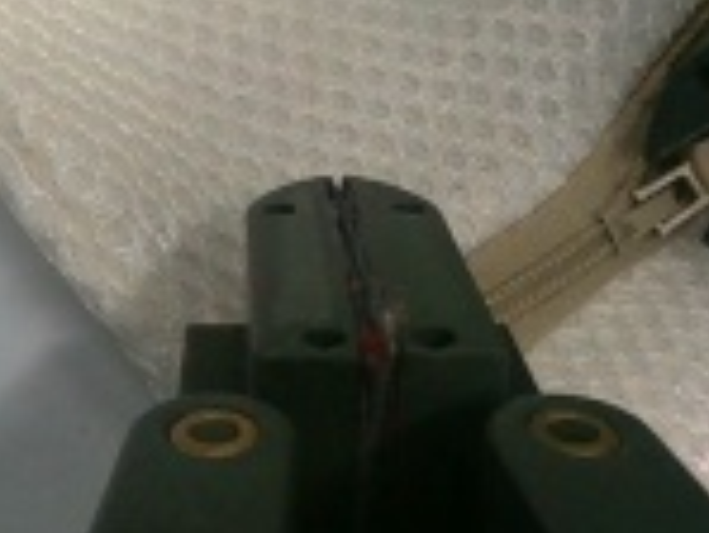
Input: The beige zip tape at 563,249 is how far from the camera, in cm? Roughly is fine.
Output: 12
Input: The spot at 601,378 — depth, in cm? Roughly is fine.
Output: 11
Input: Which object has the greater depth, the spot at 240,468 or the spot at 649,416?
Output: spot at 649,416
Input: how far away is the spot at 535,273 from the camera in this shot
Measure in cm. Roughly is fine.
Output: 11
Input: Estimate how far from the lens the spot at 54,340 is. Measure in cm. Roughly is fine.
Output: 11
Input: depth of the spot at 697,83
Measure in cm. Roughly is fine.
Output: 13
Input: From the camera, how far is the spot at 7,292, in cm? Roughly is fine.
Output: 11
